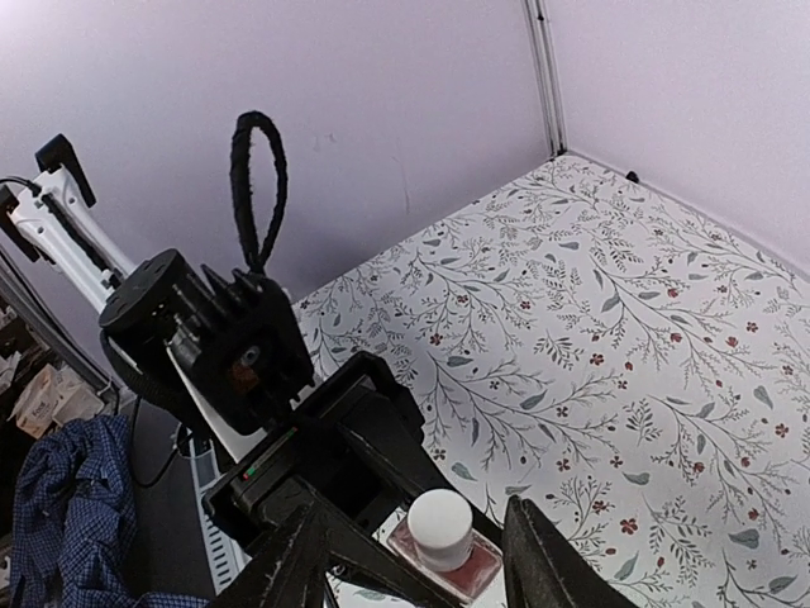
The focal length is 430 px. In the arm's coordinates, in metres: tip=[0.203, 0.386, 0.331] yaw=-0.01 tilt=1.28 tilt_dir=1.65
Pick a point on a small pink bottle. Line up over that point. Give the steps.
Small pink bottle: pixel (437, 538)
Spot straight below the gripper: (413, 524)
Offset right in the picture ≈ 0.005 m
Offset up in the picture ≈ -0.004 m
Picture right, in the arm's axes = (cos(yaw), sin(yaw)) = (cos(-0.01), sin(-0.01)) = (1.000, -0.010)
Picture up, in the arm's axes = (-sin(yaw), cos(yaw)) = (0.010, 1.000)
Move = offset right × picture right + offset up × picture up = 0.005 × (1.000, -0.010) + (-0.004) × (0.010, 1.000) = (0.005, -0.004) m
Goal = tip + move = (0.203, 0.386) + (0.005, -0.004) = (0.208, 0.382) m
Distance to move = √(0.005² + (-0.004)²) = 0.006 m
Lined up before moving (within 0.02 m)? 0.006 < 0.02, so yes
